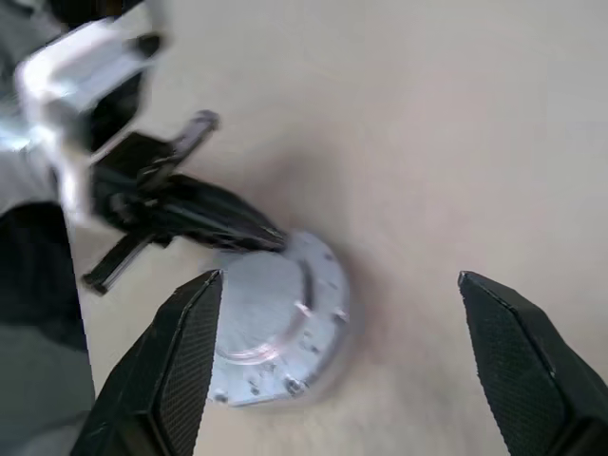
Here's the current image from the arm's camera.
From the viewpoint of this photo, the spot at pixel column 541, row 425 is 6.5 centimetres away.
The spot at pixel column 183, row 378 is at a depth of 7.2 centimetres.
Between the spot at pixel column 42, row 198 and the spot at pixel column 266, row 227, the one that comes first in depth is the spot at pixel column 266, row 227.
